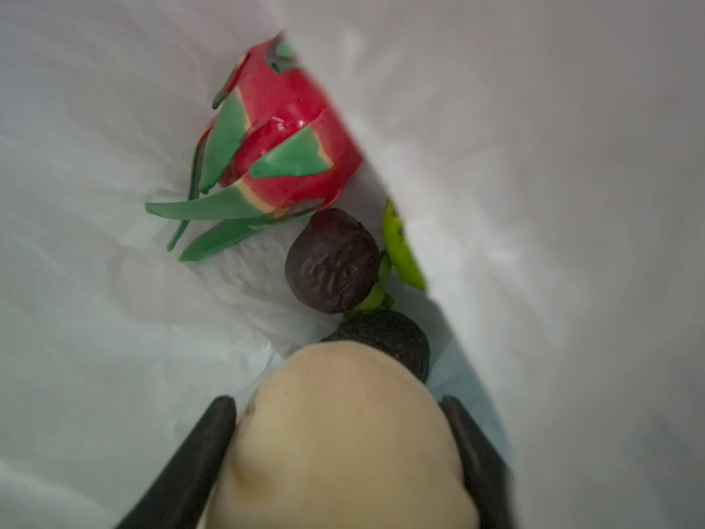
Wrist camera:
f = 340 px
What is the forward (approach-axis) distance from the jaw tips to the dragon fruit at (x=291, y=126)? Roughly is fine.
11 centimetres

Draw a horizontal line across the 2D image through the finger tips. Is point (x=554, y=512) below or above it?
below

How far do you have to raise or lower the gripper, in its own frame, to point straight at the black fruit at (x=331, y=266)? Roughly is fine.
2 centimetres down

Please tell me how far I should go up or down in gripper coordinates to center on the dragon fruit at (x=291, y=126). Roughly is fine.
5 centimetres up

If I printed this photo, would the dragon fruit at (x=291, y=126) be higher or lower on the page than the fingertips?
higher

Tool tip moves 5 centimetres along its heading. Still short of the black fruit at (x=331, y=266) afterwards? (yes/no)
yes

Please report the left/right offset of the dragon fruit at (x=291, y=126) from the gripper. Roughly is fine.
2 centimetres to the left

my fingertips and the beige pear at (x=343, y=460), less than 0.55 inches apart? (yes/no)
no

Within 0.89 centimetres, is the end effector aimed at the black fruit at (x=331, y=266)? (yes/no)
no

